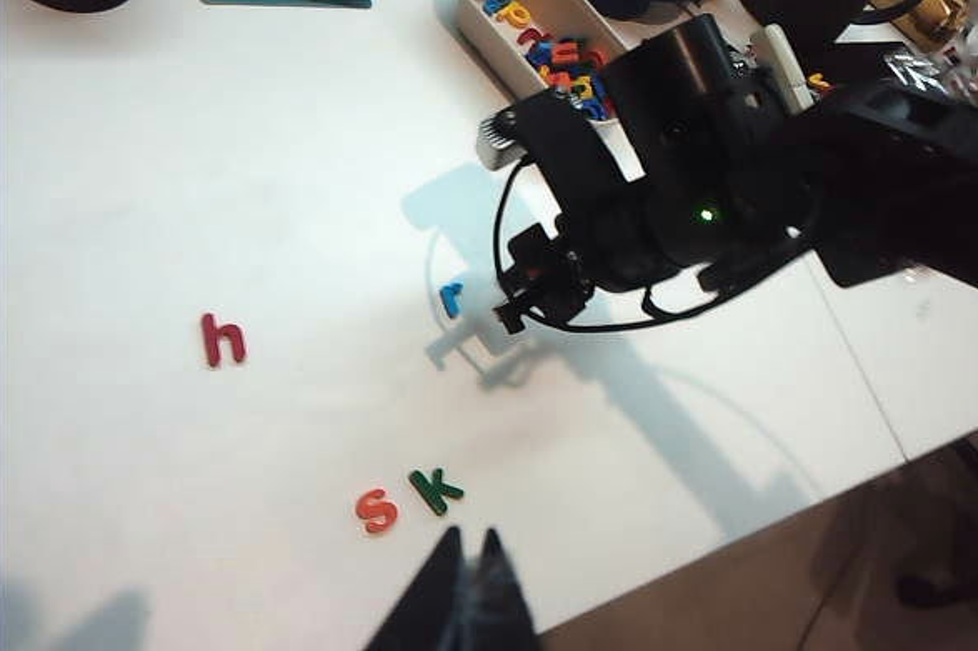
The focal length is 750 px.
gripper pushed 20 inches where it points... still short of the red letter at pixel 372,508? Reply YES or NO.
NO
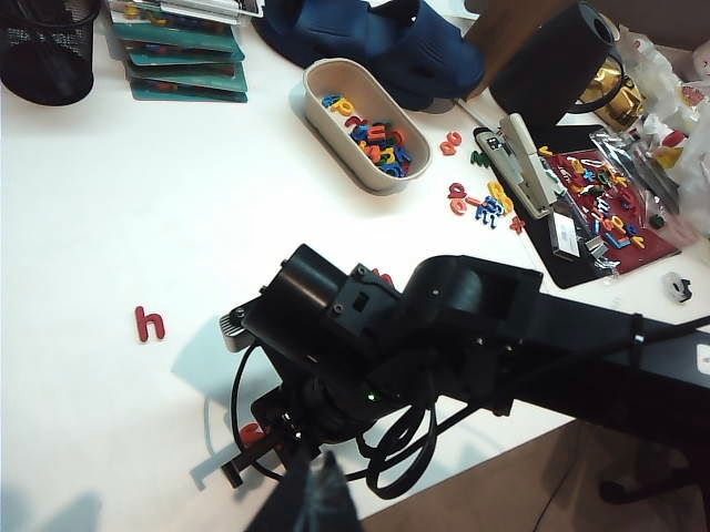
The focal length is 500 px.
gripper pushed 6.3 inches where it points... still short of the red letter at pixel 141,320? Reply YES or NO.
YES
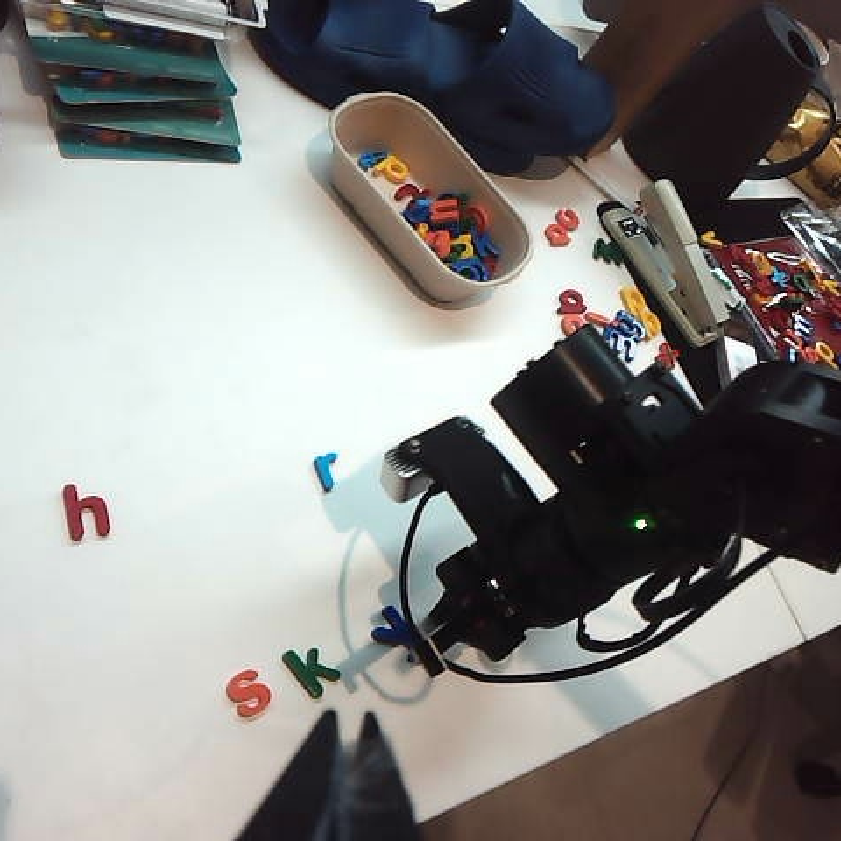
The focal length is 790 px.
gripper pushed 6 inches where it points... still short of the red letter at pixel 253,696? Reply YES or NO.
YES
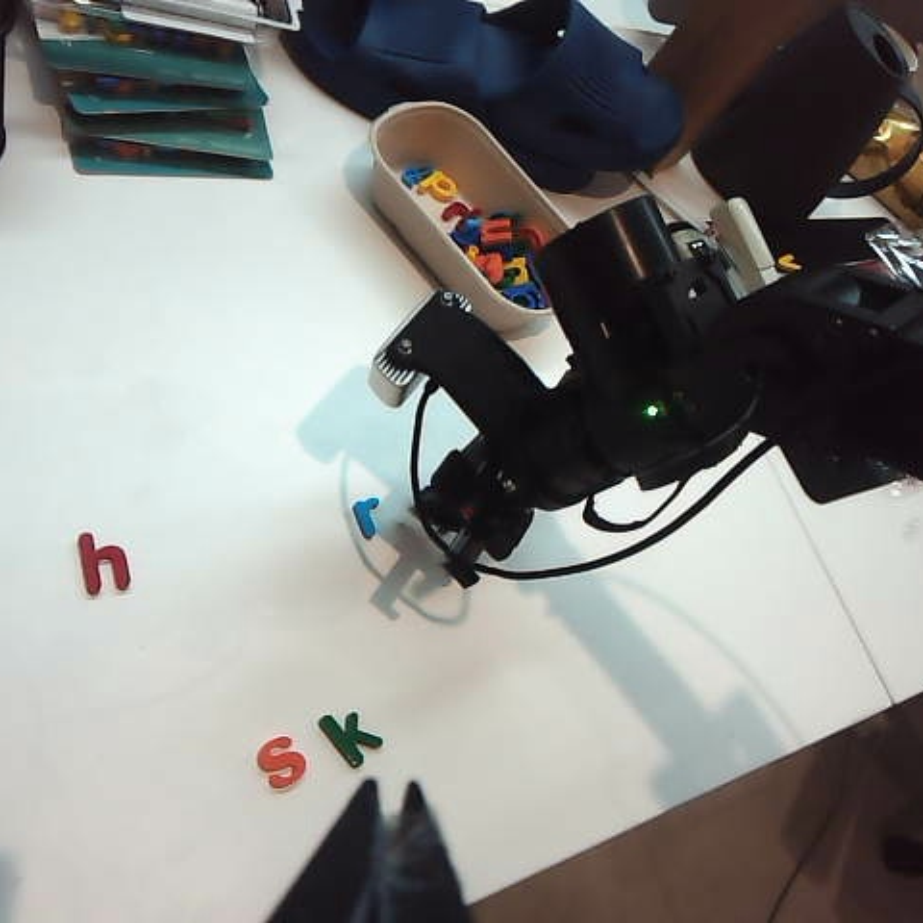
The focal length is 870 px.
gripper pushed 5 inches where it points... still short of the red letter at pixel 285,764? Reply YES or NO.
YES
